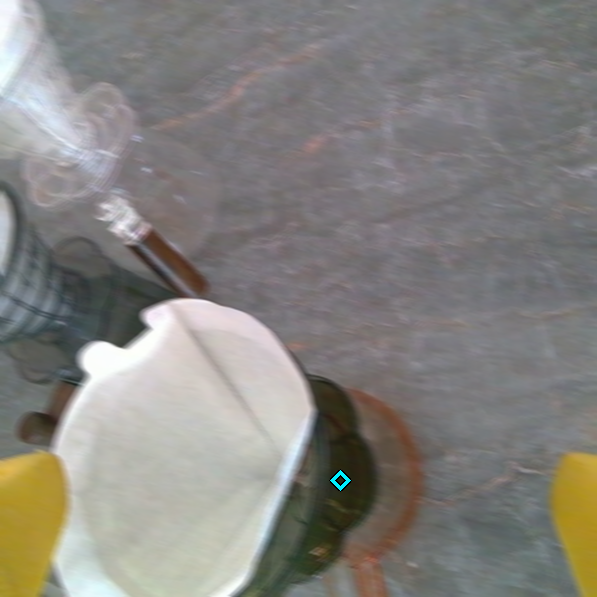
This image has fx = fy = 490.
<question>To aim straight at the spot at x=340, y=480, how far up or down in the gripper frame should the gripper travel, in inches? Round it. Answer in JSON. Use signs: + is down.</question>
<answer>{"down_in": 4}</answer>
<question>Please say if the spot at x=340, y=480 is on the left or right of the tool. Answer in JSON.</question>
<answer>{"result": "right"}</answer>
